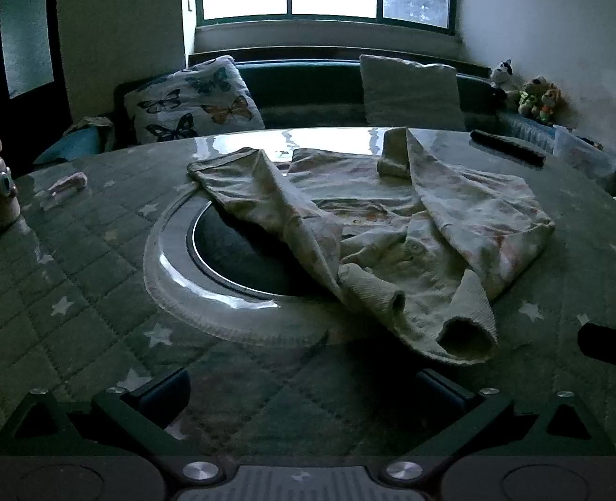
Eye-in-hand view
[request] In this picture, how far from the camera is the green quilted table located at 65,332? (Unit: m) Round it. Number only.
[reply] 0.21
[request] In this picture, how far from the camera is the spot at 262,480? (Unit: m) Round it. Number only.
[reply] 0.05
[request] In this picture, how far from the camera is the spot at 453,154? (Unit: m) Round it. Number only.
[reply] 0.54
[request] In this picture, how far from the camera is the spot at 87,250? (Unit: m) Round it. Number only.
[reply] 0.30
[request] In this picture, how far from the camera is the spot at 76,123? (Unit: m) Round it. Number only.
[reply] 1.43
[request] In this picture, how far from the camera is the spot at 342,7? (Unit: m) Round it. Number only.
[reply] 2.24
